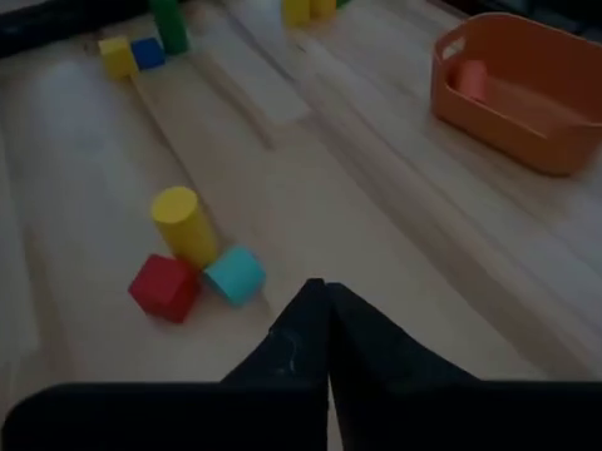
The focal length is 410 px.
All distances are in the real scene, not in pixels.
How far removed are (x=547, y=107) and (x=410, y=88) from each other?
0.406ft

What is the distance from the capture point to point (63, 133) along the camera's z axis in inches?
15.55

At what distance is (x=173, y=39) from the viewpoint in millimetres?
460

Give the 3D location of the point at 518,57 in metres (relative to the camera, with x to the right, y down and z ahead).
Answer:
(0.198, -0.153, 0.375)

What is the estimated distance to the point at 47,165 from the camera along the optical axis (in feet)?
1.206

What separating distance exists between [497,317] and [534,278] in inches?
1.68

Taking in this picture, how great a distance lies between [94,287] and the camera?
0.936 feet

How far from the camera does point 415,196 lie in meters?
0.324

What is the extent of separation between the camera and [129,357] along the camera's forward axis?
253mm

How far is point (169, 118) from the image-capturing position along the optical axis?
1.315ft

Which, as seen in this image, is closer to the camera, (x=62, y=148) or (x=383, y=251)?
(x=383, y=251)

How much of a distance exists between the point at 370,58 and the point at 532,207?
240mm

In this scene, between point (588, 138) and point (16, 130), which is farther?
point (16, 130)

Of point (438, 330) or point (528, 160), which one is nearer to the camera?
point (438, 330)

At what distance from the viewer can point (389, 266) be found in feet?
0.938

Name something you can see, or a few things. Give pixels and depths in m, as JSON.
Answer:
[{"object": "red cube", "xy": [163, 287], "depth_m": 0.248}, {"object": "light blue block", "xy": [233, 274], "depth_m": 0.267}, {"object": "yellow cylinder", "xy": [183, 223], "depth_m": 0.244}]

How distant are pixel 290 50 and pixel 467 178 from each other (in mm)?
257

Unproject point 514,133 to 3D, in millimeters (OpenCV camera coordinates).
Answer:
(166, -72, 320)
